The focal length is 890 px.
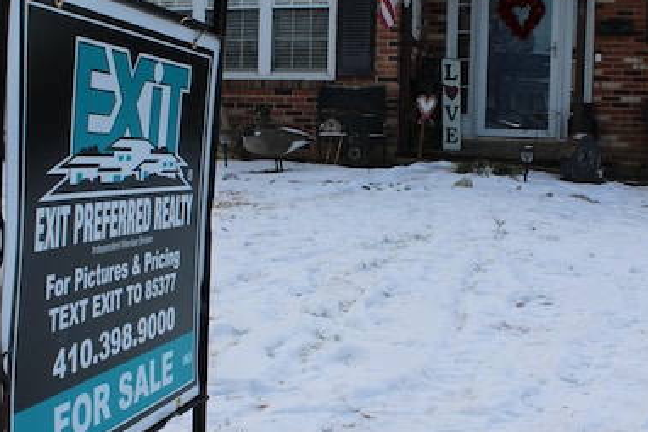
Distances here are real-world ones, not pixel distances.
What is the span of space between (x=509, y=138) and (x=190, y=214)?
8.64 m

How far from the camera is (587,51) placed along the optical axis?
1003 centimetres

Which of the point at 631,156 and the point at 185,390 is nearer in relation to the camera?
the point at 185,390

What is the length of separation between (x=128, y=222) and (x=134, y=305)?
0.21 m

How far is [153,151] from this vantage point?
6.95 feet

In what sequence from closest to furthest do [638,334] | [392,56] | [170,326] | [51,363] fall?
1. [51,363]
2. [170,326]
3. [638,334]
4. [392,56]

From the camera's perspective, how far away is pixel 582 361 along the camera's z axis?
362cm

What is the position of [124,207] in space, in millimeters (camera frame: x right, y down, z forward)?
(-442, -19, 2010)

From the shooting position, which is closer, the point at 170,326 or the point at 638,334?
the point at 170,326

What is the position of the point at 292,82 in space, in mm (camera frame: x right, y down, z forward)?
(-359, -1544, 10310)

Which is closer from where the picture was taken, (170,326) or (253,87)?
(170,326)

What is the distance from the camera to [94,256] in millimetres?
1905

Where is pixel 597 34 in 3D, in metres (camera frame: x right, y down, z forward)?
(3.12, -2.07, 10.01)

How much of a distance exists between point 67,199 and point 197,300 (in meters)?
0.69

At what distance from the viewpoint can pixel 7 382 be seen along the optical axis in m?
1.67

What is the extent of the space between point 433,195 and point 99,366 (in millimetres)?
5634

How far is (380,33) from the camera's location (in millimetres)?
9758

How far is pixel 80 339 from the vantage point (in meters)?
1.88

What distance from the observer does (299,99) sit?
406 inches

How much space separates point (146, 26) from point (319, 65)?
8.39 meters

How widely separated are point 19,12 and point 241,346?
90.6 inches

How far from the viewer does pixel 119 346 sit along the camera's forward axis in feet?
6.70

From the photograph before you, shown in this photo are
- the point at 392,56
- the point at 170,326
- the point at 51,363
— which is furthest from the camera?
the point at 392,56
